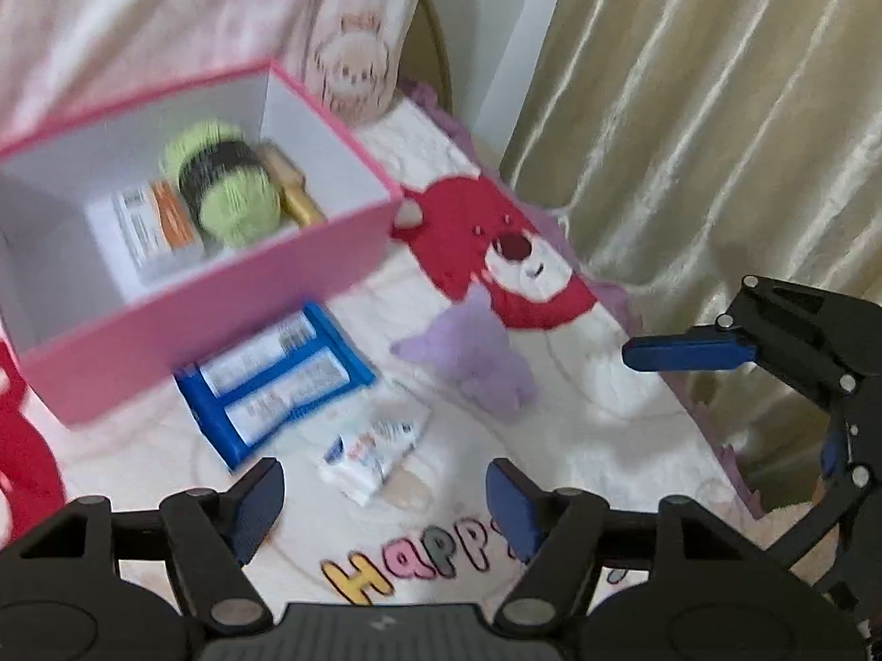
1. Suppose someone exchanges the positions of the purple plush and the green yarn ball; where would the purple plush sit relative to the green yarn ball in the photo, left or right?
left
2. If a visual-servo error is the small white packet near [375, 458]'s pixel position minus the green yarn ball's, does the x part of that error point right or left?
right
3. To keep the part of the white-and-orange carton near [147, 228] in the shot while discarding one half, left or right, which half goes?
right
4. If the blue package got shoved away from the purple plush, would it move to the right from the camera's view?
no
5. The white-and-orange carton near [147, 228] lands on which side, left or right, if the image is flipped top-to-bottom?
left
